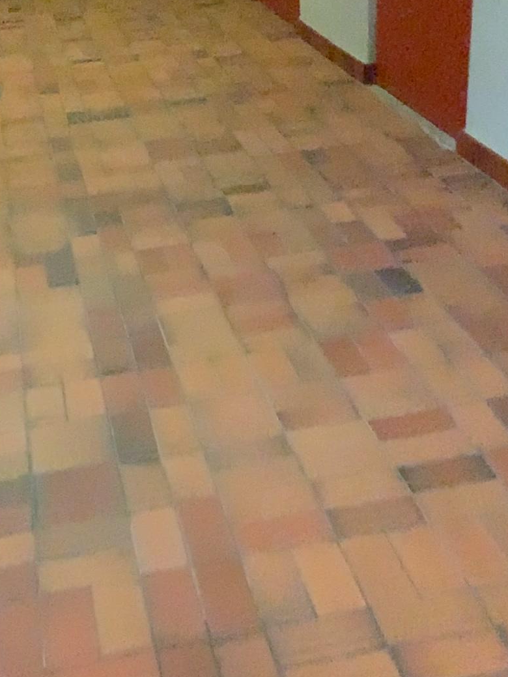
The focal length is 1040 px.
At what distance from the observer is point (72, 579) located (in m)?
2.07

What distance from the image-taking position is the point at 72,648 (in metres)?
1.90

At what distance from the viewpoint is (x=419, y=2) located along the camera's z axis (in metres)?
4.45

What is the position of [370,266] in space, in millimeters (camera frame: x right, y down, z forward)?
(369, -228, 3318)

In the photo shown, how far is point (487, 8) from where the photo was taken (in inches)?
150

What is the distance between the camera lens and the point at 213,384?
2.72 m

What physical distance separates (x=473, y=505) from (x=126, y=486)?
29.8 inches

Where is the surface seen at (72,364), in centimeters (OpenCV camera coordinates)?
(-50, 7, 283)

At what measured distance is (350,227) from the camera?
3610 millimetres

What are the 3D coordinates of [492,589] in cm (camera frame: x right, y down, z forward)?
(45, 47, 201)

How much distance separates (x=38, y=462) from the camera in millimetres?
2431

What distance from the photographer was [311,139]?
14.8 ft

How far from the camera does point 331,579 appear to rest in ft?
6.72

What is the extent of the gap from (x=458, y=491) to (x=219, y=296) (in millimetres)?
1143
